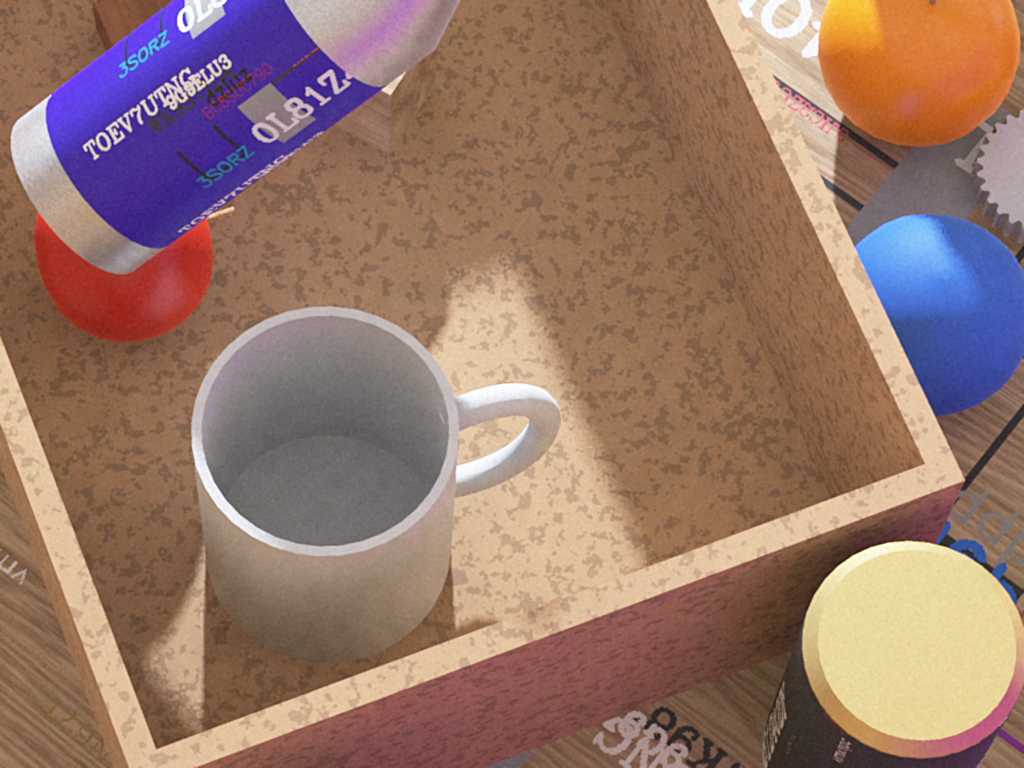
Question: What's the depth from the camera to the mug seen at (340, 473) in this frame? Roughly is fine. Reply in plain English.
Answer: From the viewpoint of this photo, the mug seen at (340, 473) is 1164 mm away.

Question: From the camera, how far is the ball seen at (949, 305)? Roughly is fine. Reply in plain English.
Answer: The range from the camera to the ball seen at (949, 305) is 1132 mm.

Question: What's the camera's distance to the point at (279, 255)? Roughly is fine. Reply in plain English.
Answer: Looking through the camera, the point at (279, 255) is about 1197 mm away.

